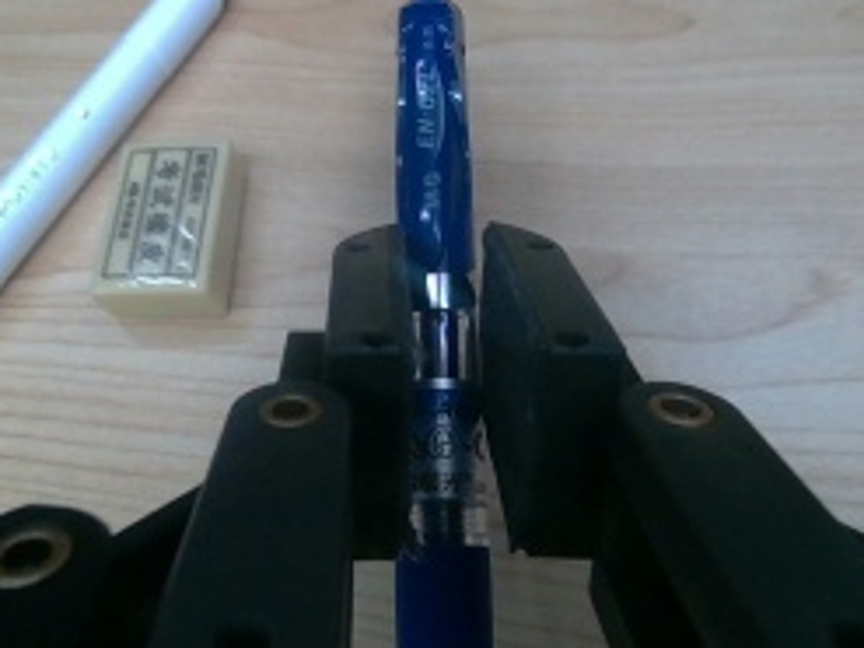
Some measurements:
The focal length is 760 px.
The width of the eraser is 0.9 inches.
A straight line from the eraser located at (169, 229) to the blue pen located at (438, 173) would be 2.2 inches long.
